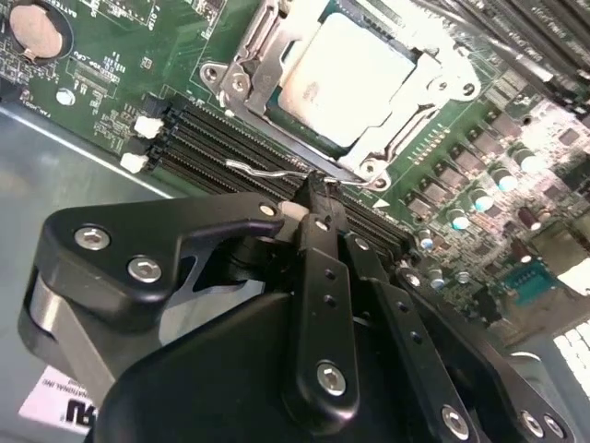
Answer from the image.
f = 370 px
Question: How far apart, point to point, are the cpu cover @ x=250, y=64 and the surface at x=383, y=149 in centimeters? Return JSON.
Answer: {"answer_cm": 6.9}

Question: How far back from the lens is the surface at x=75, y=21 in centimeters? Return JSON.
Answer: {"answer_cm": 14.7}

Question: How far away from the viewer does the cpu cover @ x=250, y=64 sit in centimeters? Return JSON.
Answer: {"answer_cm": 14.8}

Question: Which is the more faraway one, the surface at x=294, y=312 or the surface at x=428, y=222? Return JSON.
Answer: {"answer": "surface at x=428, y=222"}

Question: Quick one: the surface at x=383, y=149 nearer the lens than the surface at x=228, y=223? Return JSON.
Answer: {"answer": false}

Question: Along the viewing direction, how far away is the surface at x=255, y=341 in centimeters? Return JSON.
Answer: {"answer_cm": 7.1}

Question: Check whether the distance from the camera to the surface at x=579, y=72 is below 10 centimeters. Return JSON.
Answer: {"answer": false}

